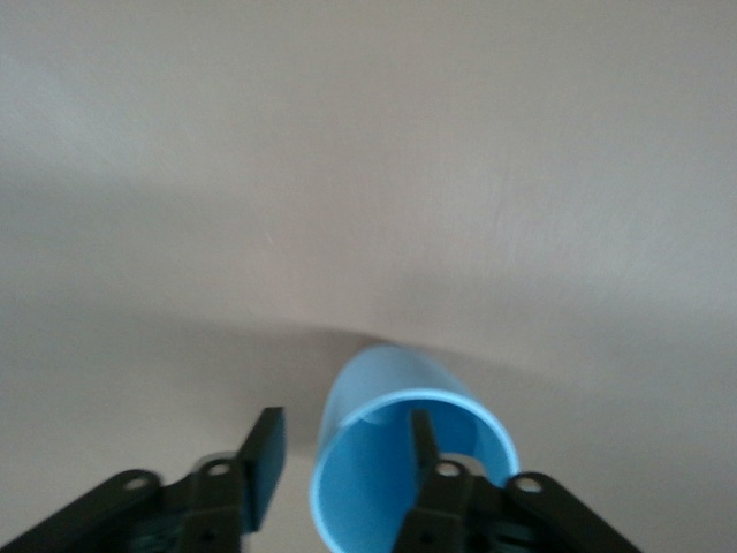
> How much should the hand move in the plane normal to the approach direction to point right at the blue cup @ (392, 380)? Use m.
right 0.018; up 0.023
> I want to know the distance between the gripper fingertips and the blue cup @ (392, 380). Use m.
0.031
